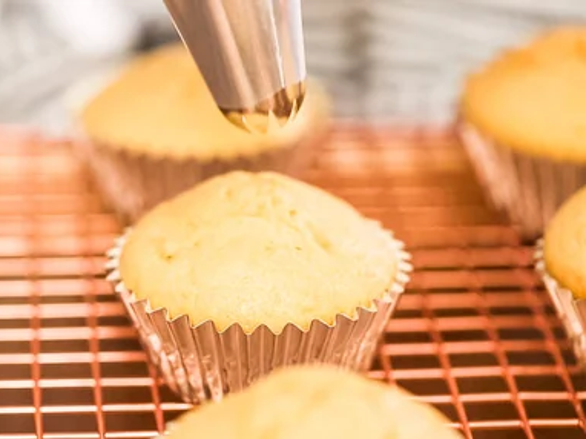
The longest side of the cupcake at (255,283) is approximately 2.7 inches.
